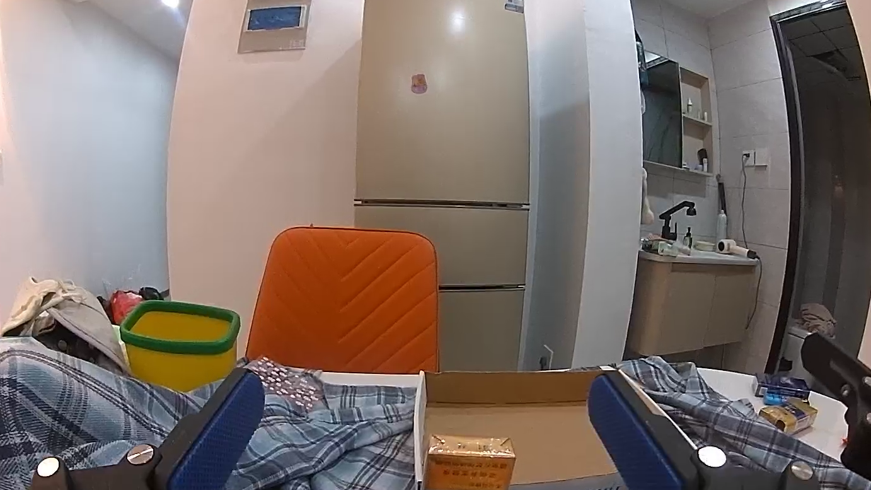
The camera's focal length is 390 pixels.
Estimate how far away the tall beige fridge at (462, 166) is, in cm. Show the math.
True span ≈ 50.1 cm
Opposite edges: (356, 163), (528, 168)
Apparent span = sqrt((528 - 356)^2 + (168 - 163)^2) = 172 px
Distance from the camera = focal length * true span / apparent span = 390 * 50.1 / 172 = 113.6 cm
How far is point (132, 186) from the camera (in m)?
2.474
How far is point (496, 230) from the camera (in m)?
1.117
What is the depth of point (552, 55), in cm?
140.5
